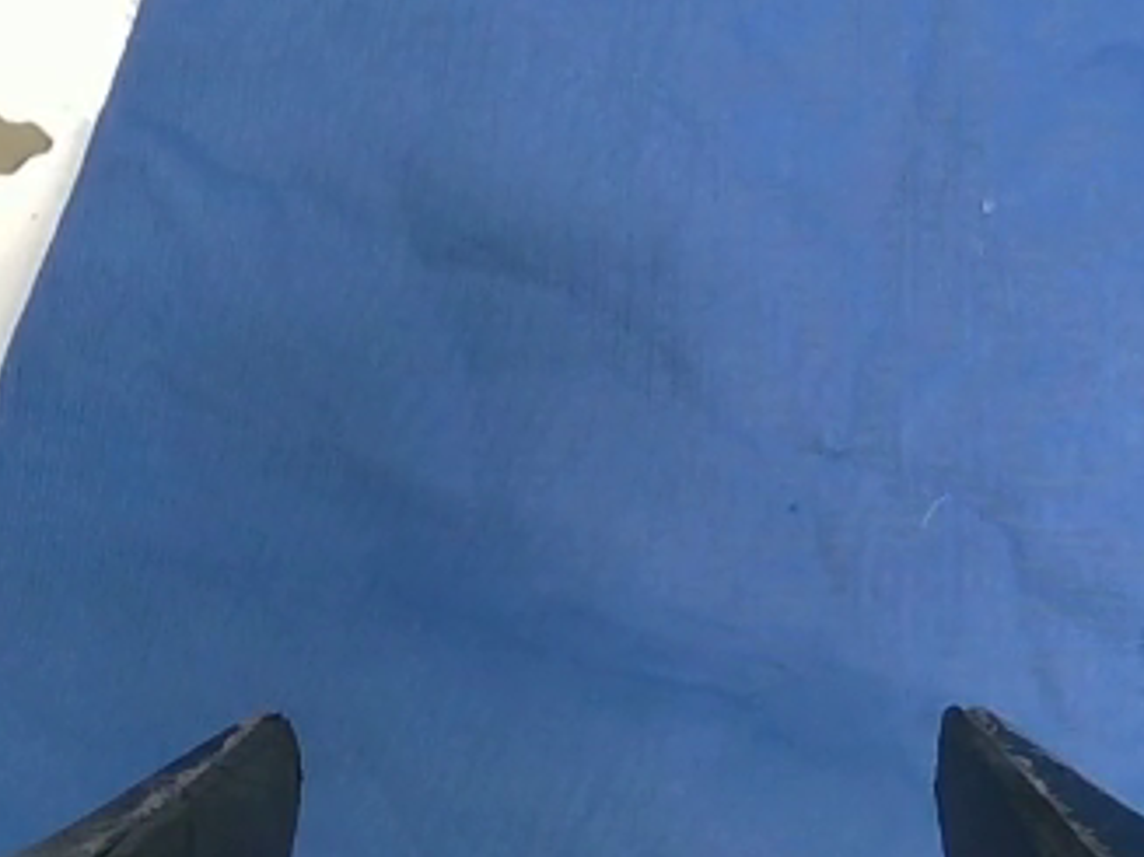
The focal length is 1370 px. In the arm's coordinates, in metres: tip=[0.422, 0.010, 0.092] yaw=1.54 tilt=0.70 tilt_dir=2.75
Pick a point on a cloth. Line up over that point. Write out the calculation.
Cloth: at (799, 204)
Spot straight below the gripper: (499, 567)
Error right in the image: about 0.049 m
Error up in the image: about 0.058 m
Image right, in the arm's axes = (cos(yaw), sin(yaw)) = (cos(1.54), sin(1.54)) = (0.031, 1.000)
Image up, in the arm's axes = (-sin(yaw), cos(yaw)) = (-1.000, 0.031)
Move = error right * image right + error up * image up = 0.049 * (0.031, 1.000) + 0.058 * (-1.000, 0.031) = (-0.056, 0.051) m
New position = tip + move = (0.422, 0.010) + (-0.056, 0.051) = (0.366, 0.061) m
Distance to move = sqrt((-0.056)^2 + 0.051^2) = 0.076 m
Lined up already (within 0.02 m)? 0.076 >= 0.02, so no
